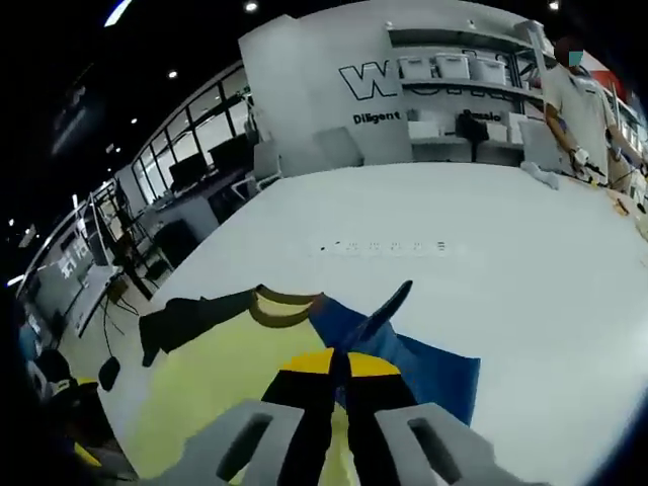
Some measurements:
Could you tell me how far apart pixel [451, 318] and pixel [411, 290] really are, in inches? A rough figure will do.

3 inches

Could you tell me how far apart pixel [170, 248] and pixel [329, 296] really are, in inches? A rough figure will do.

100 inches

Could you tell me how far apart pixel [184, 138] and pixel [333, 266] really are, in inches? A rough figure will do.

168 inches

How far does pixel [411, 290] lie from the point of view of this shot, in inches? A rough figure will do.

Its depth is about 11 inches.

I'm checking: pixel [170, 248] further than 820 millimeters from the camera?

yes

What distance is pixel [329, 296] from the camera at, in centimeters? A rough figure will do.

32 centimeters from the camera.

